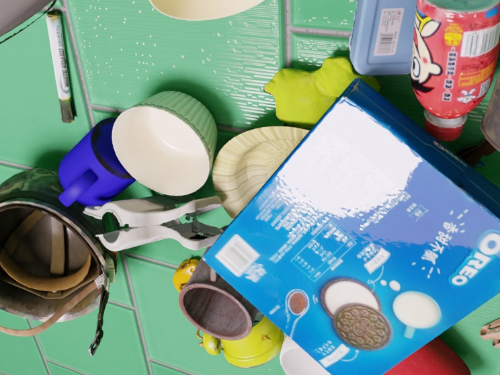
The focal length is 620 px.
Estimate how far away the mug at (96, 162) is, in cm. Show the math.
Opposite edges: (101, 120), (100, 205)
Real size across the view ≈ 9.9 cm
Apparent size = √((101 − 100)² + (205 − 120)²) = 85 px
Distance from the camera = focal length × real size ÷ apparent size = 620 × 9.9 ÷ 85 = 72.2 cm
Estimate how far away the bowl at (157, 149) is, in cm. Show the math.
Opposite edges: (112, 143), (216, 143)
Real size across the view ≈ 11.4 cm
Apparent size = 216 − 112 = 104 px
Distance from the camera = focal length × real size ÷ apparent size = 620 × 11.4 ÷ 104 = 68.0 cm
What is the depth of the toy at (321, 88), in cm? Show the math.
Opposite edges: (286, 123), (373, 77)
Real size across the view ≈ 9.2 cm
Apparent size = √((373 − 286)² + (123 − 77)²) = 98 px
Distance from the camera = focal length × real size ÷ apparent size = 620 × 9.2 ÷ 98 = 58.2 cm
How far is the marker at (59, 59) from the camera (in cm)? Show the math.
Opposite edges: (52, 9), (67, 122)
Real size across the view ≈ 13.4 cm
Apparent size = √((67 − 52)² + (122 − 9)²) = 114 px
Distance from the camera = focal length × real size ÷ apparent size = 620 × 13.4 ÷ 114 = 72.9 cm
